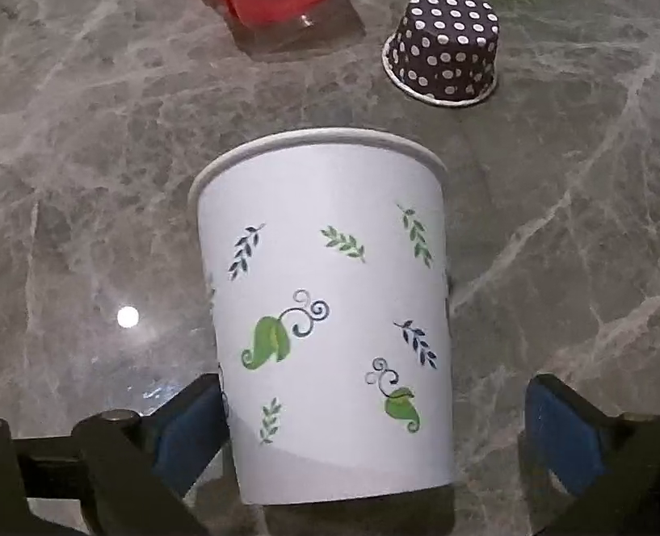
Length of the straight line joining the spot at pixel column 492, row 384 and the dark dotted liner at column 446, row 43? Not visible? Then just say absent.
about 13 cm
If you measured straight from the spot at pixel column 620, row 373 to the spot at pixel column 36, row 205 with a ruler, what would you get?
about 21 cm
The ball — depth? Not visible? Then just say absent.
absent
